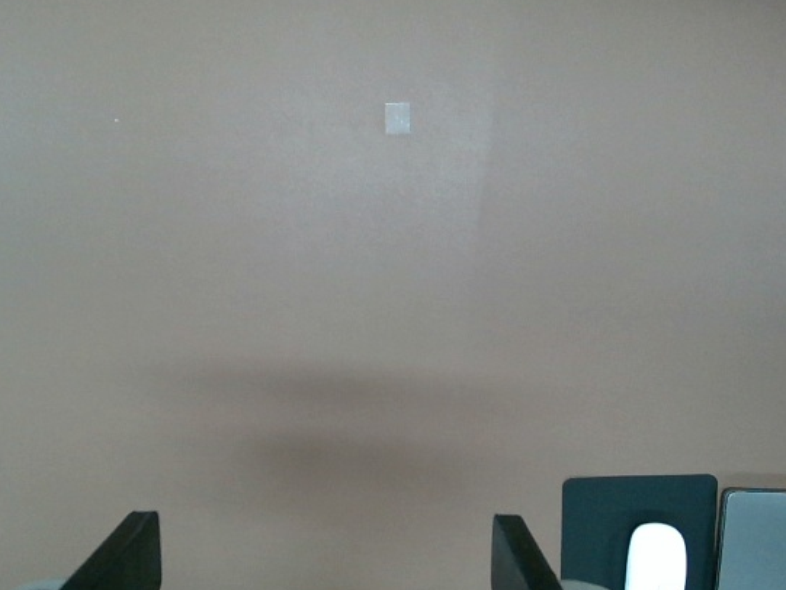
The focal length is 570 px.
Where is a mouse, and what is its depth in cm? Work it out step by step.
Pixel: (657, 557)
Opposite edges: (626, 572), (686, 572)
Apparent span = 686 - 626 = 60 px
True span ≈ 6.1 cm
Depth = focal length * true span / apparent span = 570 * 6.1 / 60 = 58.0 cm
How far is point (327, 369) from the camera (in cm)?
58.1
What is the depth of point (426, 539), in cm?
60.0
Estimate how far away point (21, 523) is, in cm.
60.9
